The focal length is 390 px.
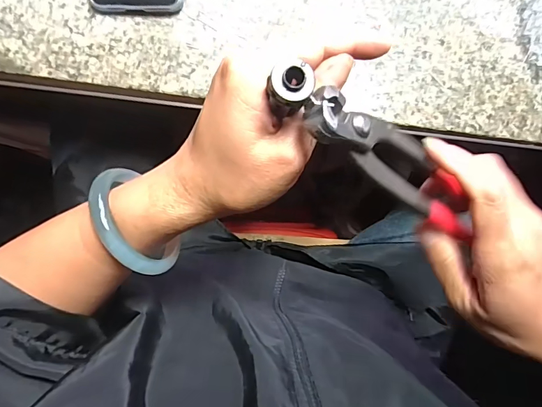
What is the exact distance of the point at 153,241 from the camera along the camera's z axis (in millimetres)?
223

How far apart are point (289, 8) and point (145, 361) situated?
300 mm

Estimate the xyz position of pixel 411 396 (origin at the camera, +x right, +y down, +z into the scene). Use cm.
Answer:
(9.7, 13.1, 26.5)

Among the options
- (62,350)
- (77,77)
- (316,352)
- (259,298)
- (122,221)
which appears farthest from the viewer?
(259,298)

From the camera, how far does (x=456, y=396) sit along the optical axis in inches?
13.36

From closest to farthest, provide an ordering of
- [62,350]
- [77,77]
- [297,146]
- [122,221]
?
[297,146] → [122,221] → [62,350] → [77,77]

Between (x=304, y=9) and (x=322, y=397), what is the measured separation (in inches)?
12.21

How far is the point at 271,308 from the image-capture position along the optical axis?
14.83 inches

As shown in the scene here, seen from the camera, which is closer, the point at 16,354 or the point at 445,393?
the point at 16,354

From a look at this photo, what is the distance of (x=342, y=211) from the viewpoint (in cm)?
90.9

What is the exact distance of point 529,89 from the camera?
0.350 m

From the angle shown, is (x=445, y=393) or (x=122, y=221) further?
(x=445, y=393)

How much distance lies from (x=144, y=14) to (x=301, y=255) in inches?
11.88

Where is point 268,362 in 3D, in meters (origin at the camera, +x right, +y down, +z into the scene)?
(0.000, 0.103, 0.260)

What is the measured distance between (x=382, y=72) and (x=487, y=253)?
204 mm

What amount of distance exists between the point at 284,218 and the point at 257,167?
2.592ft

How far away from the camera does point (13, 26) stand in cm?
33.4

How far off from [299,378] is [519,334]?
0.445 feet

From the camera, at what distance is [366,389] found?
0.882ft

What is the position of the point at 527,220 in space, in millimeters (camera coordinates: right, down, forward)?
(145, 9, 211)

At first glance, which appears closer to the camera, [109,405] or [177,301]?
[109,405]

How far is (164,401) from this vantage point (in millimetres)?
230

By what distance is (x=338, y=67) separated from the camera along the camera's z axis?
18.3 cm
